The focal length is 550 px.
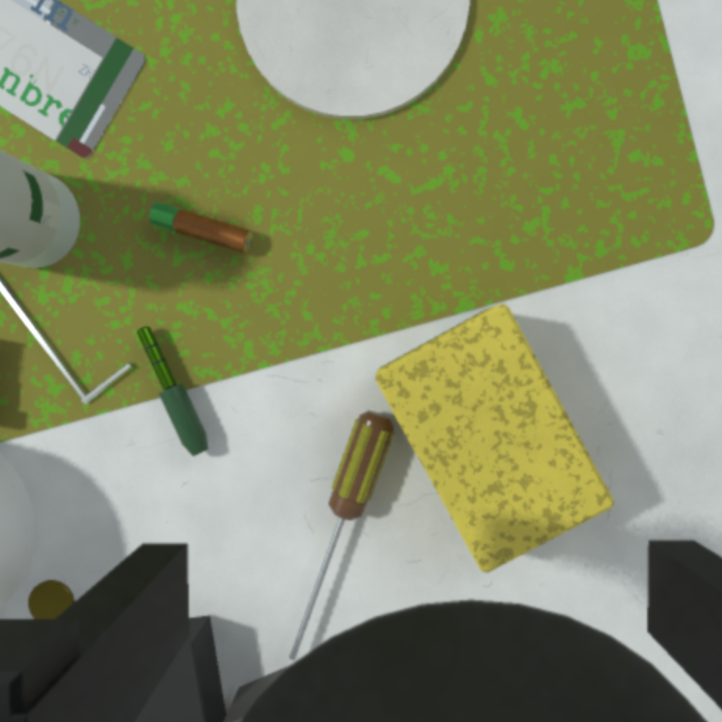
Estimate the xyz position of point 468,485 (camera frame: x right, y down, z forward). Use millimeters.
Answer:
(42, 49, 215)

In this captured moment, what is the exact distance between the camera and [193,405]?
0.251 m

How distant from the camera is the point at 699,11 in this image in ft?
0.784

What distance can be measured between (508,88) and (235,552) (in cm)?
24.5

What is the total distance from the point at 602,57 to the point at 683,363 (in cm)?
14.0

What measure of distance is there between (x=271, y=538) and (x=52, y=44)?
246 millimetres

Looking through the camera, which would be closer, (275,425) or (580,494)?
(580,494)

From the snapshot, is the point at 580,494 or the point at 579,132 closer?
the point at 580,494

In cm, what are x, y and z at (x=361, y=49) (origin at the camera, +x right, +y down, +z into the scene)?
(0.0, -13.6, 24.2)

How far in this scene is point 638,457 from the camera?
0.809 feet

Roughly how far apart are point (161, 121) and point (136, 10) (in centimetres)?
5.0

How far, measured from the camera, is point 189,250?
25.4cm

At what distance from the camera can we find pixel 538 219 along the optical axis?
0.245 m

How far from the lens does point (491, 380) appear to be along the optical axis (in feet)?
0.698

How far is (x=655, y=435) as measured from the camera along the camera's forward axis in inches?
9.68

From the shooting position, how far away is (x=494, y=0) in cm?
24.3

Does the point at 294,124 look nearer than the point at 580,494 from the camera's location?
No
